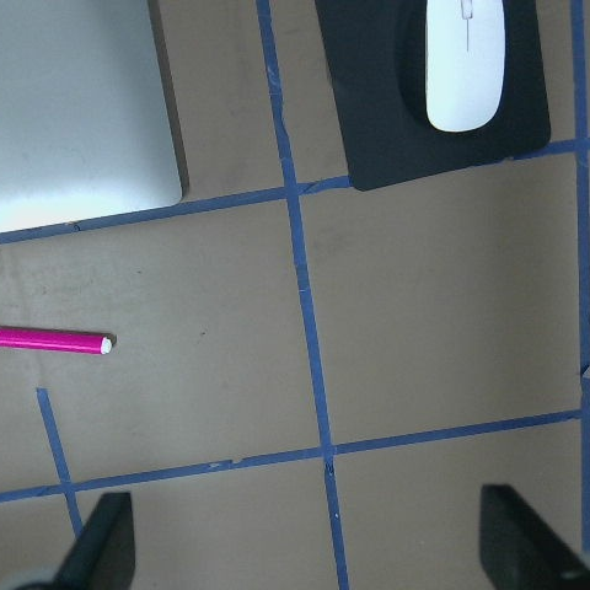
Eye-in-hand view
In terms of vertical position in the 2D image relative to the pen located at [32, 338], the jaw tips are further down.
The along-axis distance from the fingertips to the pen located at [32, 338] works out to 33.4 cm.
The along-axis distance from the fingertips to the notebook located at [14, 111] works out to 30.9 cm.
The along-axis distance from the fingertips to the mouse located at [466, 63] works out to 29.4 cm.
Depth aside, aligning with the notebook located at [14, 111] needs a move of 20.7 cm to the left and 16.9 cm up.
